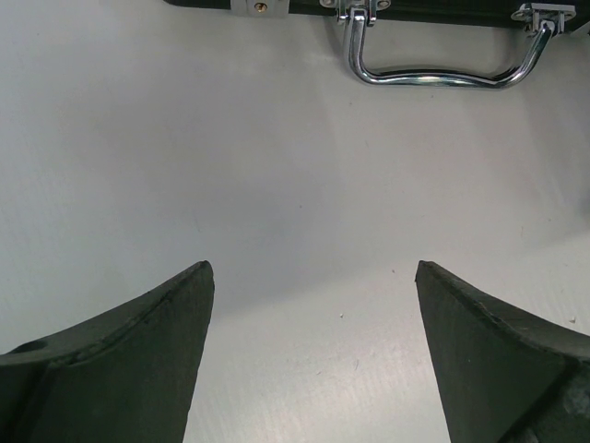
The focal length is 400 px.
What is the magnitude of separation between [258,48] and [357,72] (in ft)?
0.180

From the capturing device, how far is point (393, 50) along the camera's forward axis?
225mm

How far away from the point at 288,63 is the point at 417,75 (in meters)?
0.073

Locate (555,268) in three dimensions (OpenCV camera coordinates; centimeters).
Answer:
(15.9, 2.8, 23.0)

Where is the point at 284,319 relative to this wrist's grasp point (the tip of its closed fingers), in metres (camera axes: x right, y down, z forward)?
(-0.013, 0.033, 0.059)

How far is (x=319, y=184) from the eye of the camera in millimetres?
215

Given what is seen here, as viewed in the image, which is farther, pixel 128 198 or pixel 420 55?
pixel 420 55

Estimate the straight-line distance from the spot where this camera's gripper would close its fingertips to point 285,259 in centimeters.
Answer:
6.2

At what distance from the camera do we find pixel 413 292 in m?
0.218

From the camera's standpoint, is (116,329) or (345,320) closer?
(116,329)

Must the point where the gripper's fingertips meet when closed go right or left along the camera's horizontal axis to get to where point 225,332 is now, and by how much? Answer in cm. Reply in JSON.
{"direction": "left", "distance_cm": 4.3}

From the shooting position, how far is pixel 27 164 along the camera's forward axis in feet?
0.649

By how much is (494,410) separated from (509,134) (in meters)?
0.196

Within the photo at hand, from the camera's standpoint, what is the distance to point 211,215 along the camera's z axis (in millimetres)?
207

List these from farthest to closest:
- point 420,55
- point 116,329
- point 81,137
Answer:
1. point 420,55
2. point 81,137
3. point 116,329

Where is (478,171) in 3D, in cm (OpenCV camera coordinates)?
(10.9, -3.0, 22.7)

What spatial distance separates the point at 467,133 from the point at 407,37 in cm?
6.6

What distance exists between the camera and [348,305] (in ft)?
0.698

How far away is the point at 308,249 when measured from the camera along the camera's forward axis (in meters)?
0.212

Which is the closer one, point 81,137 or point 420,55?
point 81,137

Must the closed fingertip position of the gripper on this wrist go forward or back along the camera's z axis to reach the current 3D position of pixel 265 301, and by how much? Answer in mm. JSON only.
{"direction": "forward", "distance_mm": 58}

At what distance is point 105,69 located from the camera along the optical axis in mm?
205

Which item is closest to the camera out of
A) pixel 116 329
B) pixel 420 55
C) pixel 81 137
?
pixel 116 329

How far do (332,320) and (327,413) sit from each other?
49mm

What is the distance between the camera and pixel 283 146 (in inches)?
8.41

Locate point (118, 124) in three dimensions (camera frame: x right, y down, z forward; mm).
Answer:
(-88, -49, 204)

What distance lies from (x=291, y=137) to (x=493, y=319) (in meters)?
0.152
